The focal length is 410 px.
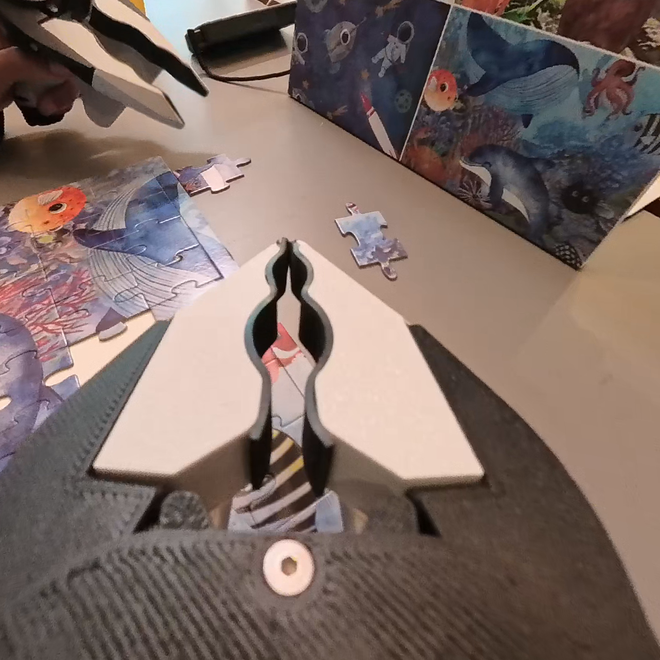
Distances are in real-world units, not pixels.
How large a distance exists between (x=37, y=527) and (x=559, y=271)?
293 mm

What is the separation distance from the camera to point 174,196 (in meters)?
0.291

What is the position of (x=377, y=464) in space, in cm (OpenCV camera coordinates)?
(0.7, 2.0, 7.0)

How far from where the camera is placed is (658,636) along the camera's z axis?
0.574 ft

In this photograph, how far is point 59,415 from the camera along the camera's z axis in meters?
0.071

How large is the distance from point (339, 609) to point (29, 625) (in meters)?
0.034

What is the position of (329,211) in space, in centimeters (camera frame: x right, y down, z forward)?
(-0.1, -8.8, 29.4)

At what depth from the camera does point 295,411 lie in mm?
209

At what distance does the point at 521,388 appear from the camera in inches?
8.91

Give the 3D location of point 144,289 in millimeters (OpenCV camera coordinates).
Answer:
(-114, -26, 242)

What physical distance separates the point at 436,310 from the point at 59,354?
212 mm

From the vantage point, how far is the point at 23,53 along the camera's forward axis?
0.245 m

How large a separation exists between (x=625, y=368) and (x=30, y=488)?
265 mm

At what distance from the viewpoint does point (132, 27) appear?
270mm

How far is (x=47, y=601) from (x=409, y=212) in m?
0.290

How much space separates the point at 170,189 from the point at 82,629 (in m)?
0.301

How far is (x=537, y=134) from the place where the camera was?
0.252 metres

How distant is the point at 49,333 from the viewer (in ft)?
0.723
